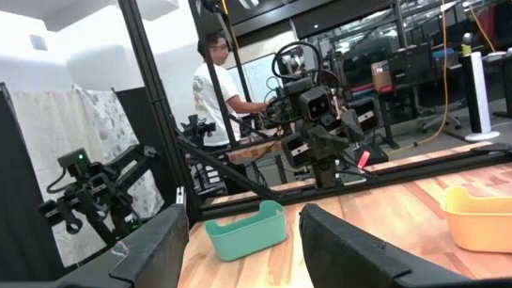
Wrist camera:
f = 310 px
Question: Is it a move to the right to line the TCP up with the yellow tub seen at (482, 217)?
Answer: yes

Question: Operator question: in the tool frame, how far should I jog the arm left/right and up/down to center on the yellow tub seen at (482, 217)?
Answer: right 309 mm, then down 132 mm

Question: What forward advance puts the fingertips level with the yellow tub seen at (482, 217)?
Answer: 228 mm

